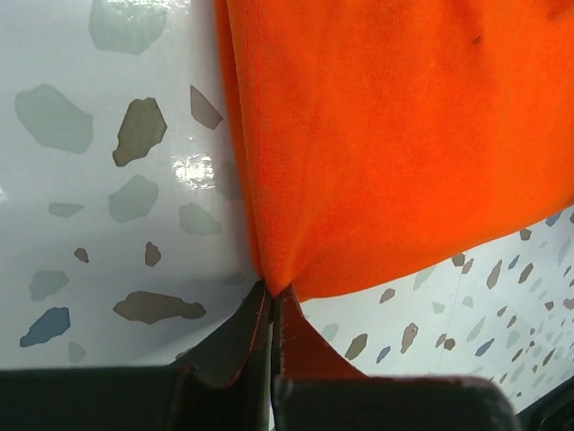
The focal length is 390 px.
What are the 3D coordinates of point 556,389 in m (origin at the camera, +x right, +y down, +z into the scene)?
(0.284, 0.183, 0.389)

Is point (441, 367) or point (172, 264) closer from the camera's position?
point (172, 264)

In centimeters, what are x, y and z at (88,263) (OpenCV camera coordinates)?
(-5.9, 1.4, 11.5)

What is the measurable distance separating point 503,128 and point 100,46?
15.2 centimetres

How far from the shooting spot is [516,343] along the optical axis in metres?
0.29

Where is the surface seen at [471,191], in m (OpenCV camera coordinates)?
(0.080, -0.010, 0.164)

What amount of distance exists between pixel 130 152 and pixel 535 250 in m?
0.26

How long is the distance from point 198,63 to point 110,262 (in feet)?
0.21

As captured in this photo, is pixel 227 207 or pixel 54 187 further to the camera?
pixel 227 207

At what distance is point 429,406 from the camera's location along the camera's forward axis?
3.1 centimetres

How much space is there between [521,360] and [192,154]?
32.8 cm

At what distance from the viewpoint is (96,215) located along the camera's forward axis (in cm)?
11.1

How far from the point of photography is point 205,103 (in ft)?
0.38

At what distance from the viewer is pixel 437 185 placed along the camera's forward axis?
154 mm

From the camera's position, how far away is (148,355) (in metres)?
0.14

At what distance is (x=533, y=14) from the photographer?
5.97 inches

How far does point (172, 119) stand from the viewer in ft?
0.37

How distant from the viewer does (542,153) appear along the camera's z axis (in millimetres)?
183

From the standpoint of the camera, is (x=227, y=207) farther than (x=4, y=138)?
Yes

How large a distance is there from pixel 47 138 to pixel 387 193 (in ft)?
0.36

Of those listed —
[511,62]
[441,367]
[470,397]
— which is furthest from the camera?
[441,367]

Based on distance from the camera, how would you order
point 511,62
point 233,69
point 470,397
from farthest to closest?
1. point 511,62
2. point 233,69
3. point 470,397

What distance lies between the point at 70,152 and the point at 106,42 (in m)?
0.03
